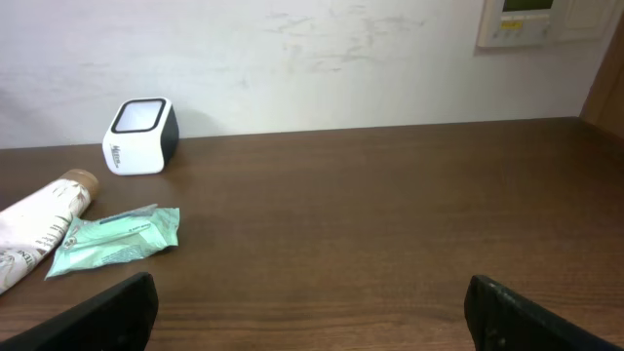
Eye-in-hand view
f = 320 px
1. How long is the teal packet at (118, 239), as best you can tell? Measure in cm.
12.2cm
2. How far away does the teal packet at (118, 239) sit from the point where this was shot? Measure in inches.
12.9in
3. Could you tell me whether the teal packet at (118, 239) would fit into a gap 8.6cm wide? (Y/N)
Y
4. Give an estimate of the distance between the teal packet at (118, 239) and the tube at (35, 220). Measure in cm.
10.7cm
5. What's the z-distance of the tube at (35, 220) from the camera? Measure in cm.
34.6cm
